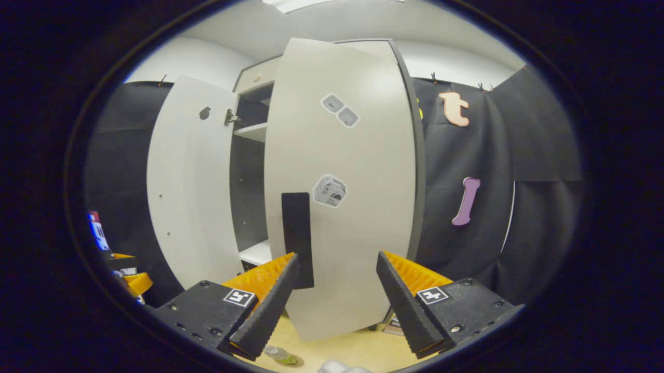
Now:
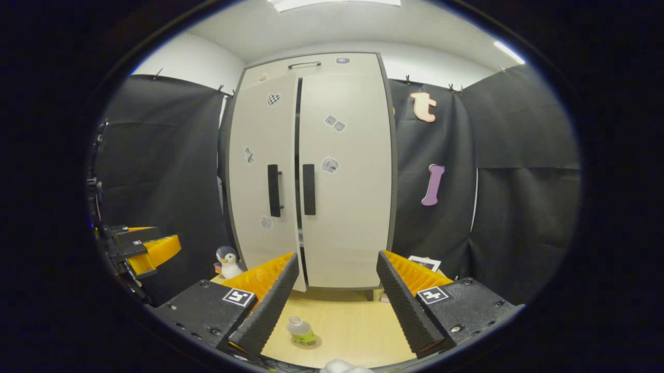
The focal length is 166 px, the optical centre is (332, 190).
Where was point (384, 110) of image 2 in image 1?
[408, 106]
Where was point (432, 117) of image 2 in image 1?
[466, 120]
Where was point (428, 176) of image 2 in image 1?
[461, 192]
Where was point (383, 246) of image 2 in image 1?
hidden
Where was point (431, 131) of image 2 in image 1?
[464, 137]
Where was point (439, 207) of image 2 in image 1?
[471, 227]
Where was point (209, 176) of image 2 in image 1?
hidden
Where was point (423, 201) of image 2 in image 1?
[454, 220]
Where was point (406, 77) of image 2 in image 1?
[432, 76]
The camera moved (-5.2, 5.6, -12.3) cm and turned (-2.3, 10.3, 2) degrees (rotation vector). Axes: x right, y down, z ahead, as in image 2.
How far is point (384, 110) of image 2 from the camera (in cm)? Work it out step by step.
Match in image 1: (408, 106)
Lens distortion: too large to triangulate
Depth ≈ 39.7 cm
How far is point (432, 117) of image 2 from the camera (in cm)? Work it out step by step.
Match in image 1: (466, 120)
Lens distortion: too large to triangulate
Depth ≈ 87.5 cm
